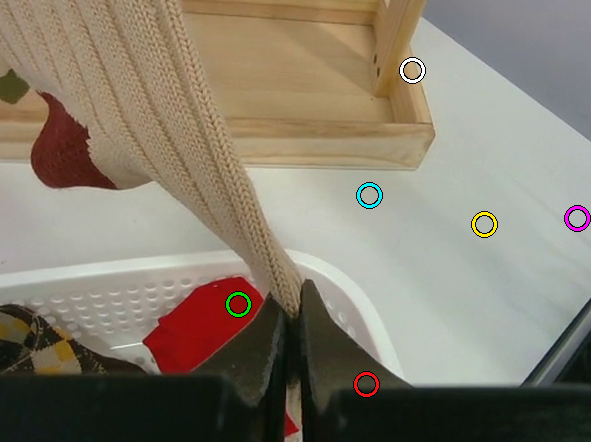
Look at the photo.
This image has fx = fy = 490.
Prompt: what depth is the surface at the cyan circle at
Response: around 0.471 meters

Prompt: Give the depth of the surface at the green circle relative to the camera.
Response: around 0.321 meters

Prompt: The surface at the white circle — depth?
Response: around 0.495 meters

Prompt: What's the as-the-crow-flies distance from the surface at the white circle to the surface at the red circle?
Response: around 0.469 meters

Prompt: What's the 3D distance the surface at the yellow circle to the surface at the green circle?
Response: around 0.272 meters

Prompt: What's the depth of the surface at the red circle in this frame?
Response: around 0.075 meters

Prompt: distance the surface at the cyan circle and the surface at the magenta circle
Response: around 0.218 meters

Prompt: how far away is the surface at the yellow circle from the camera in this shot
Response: around 0.471 meters

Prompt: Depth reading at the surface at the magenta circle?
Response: around 0.493 meters

